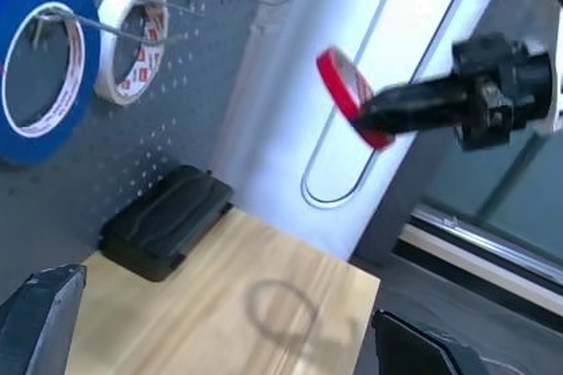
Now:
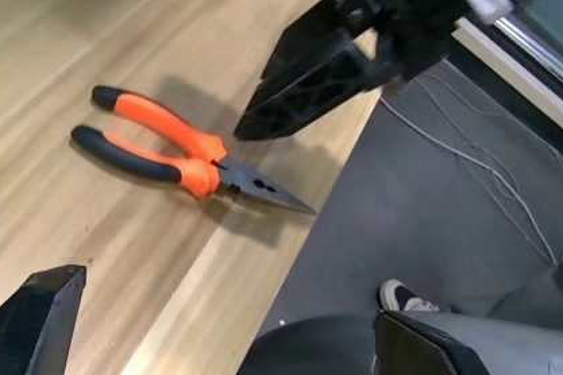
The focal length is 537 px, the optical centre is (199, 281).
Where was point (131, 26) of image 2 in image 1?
[142, 348]
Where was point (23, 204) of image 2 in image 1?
out of view
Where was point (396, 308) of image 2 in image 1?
out of view
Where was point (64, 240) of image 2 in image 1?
out of view
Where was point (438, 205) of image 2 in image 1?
out of view
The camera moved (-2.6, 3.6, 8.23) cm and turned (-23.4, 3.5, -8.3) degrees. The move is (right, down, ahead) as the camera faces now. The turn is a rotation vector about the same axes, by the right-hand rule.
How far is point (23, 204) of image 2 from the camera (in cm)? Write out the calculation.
Match in image 1: out of view, so can't triangulate
Estimated depth ≈ 28.7 cm
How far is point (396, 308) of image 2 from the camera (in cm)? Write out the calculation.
Match in image 1: out of view, so can't triangulate
Estimated depth ≈ 107.4 cm
